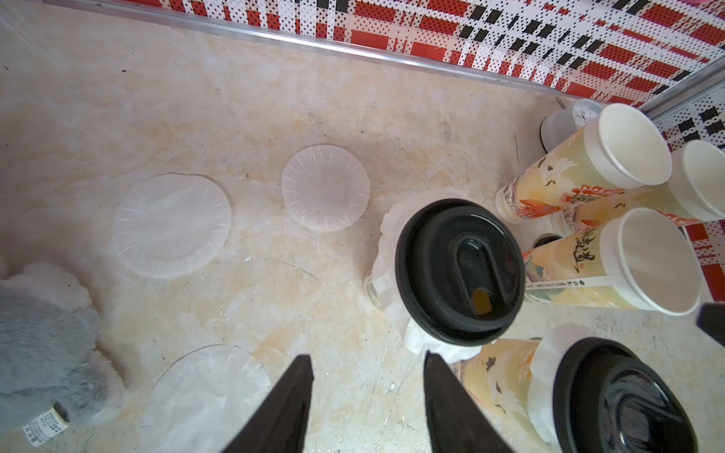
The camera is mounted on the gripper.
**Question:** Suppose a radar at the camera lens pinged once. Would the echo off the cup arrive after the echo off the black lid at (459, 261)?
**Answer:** Yes.

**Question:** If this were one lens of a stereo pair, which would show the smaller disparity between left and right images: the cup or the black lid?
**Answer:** The cup.

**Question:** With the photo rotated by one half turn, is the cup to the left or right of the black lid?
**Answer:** Left.

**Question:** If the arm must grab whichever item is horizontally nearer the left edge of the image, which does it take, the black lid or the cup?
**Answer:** The black lid.

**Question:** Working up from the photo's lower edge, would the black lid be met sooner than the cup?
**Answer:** Yes.

